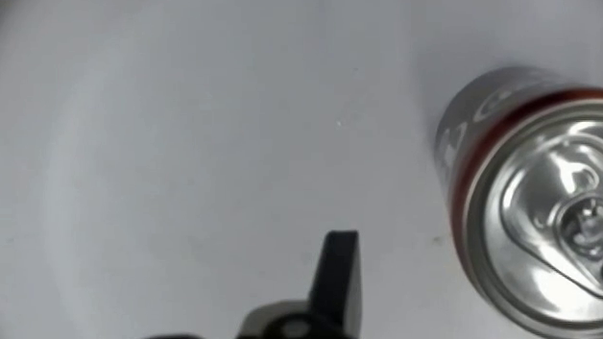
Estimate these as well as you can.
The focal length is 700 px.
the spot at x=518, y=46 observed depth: 23 centimeters
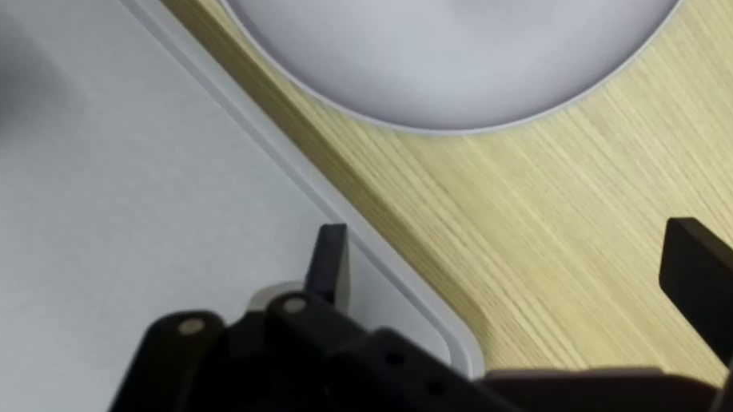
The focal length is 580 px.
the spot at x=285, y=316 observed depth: 11 centimeters
